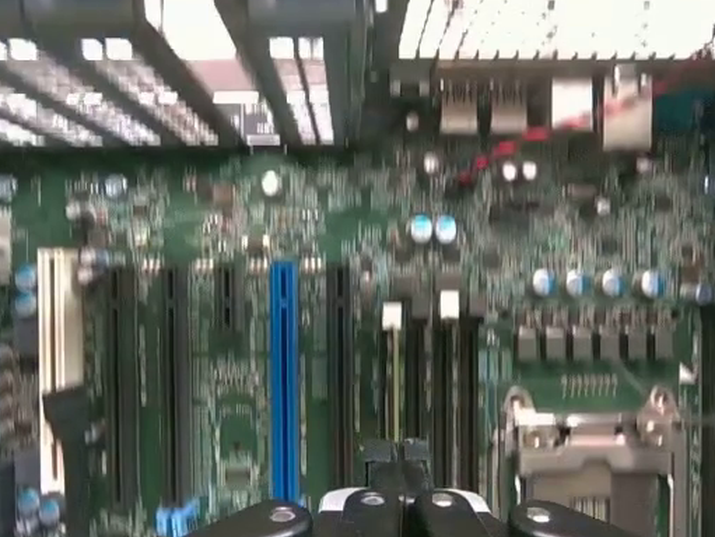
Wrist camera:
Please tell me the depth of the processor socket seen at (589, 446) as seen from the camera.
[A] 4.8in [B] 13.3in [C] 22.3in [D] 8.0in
[D] 8.0in
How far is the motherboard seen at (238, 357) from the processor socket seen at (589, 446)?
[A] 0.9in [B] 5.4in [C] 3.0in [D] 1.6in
[B] 5.4in
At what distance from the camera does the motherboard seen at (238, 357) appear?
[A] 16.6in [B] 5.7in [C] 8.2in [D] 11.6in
[C] 8.2in
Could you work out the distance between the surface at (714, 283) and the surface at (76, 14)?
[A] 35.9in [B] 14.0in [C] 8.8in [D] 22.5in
[C] 8.8in
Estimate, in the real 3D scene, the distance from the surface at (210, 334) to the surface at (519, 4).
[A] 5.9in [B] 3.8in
[A] 5.9in
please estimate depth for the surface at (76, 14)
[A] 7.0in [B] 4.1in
[B] 4.1in
